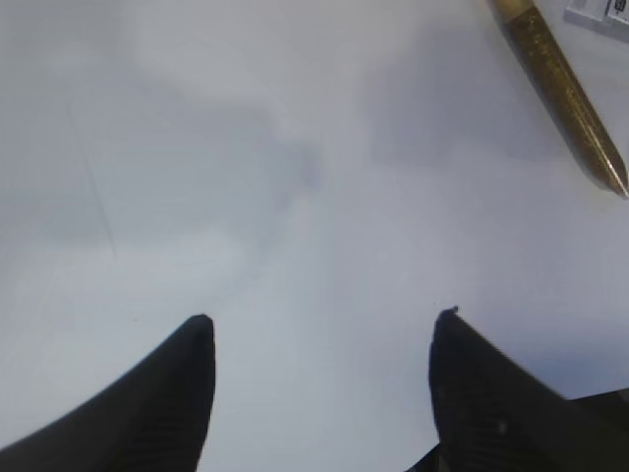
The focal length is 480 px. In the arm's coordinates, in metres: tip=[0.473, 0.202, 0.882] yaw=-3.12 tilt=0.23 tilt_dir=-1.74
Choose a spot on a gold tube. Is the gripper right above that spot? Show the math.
Gold tube: pixel (548, 69)
Spot straight below the gripper: (310, 250)
Error right in the picture ~ 0.106 m
Error up in the picture ~ 0.085 m
Picture right, in the arm's axes = (cos(yaw), sin(yaw)) = (cos(-3.12), sin(-3.12)) = (-1.000, -0.022)
Picture up, in the arm's axes = (-sin(yaw), cos(yaw)) = (0.022, -1.000)
Move = error right * picture right + error up * picture up = 0.106 * (-1.000, -0.022) + 0.085 * (0.022, -1.000) = (-0.104, -0.087) m
New position = tip + move = (0.473, 0.202) + (-0.104, -0.087) = (0.369, 0.115) m
Length of the move = sqrt((-0.104)**2 + (-0.087)**2) = 0.136 m
Lined up (within 0.02 m)? 0.136 >= 0.02, so no
